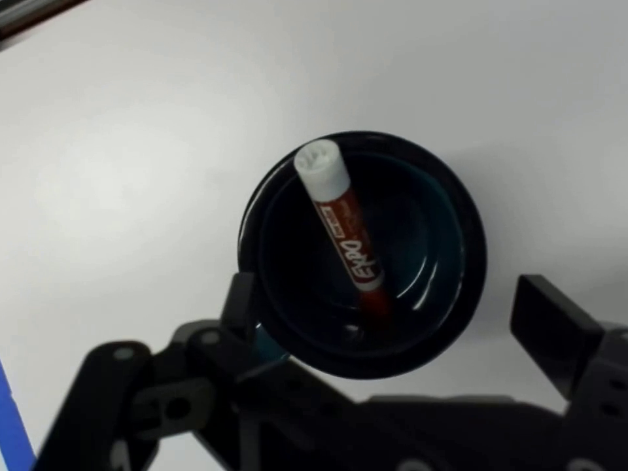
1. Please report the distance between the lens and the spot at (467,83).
about 28.0cm
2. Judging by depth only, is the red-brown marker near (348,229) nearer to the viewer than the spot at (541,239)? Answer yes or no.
yes
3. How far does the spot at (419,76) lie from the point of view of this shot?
about 28.3cm
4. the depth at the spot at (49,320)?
about 31.7cm
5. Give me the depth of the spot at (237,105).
about 29.5cm
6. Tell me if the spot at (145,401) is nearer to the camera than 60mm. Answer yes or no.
no
